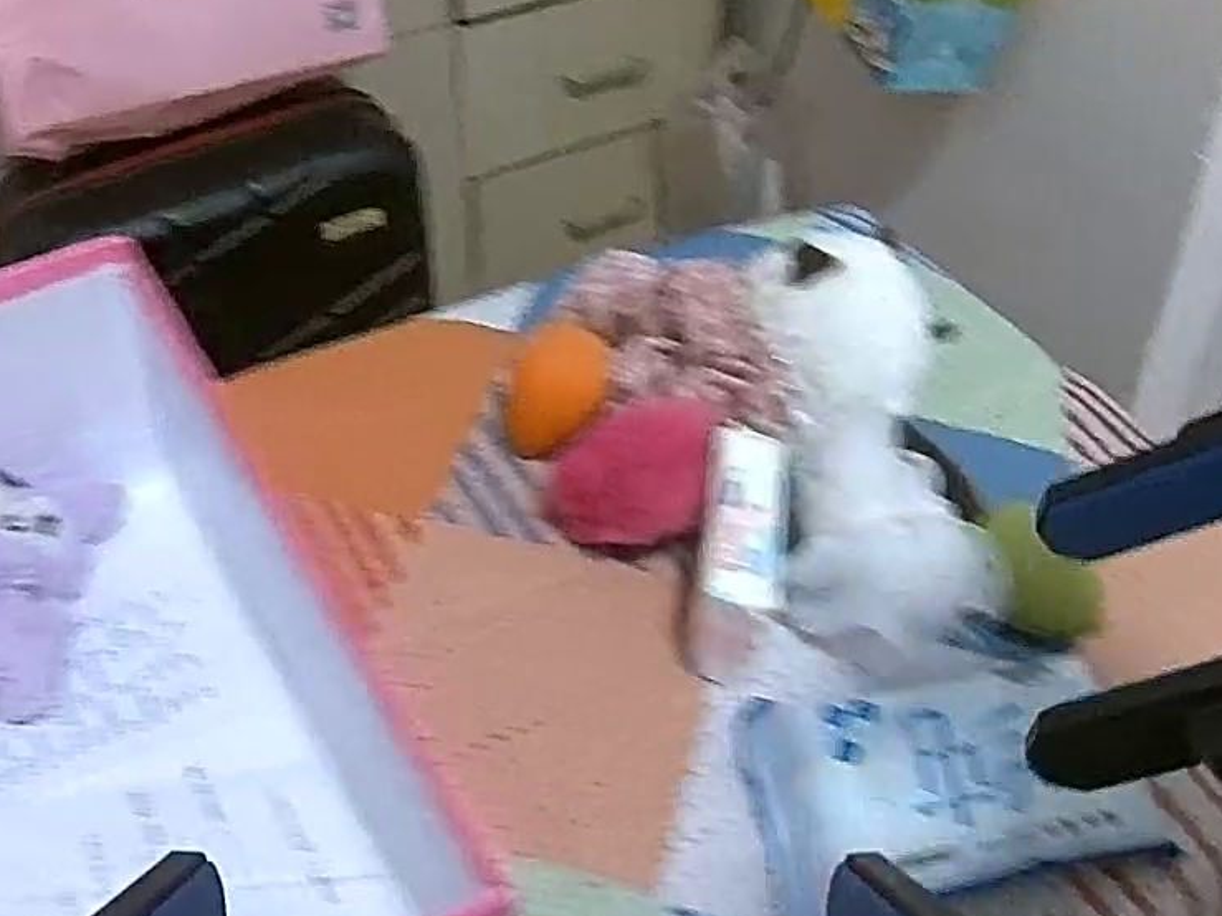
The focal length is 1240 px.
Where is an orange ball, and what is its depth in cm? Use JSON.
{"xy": [559, 384], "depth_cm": 44.3}
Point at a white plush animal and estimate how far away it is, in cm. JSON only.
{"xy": [865, 491], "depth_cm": 38.9}
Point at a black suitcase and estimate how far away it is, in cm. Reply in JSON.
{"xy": [253, 227], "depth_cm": 90.4}
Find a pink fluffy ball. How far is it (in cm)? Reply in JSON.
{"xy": [634, 475], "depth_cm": 40.9}
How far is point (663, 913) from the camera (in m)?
0.339
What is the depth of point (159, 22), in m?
0.840
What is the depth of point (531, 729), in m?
0.385
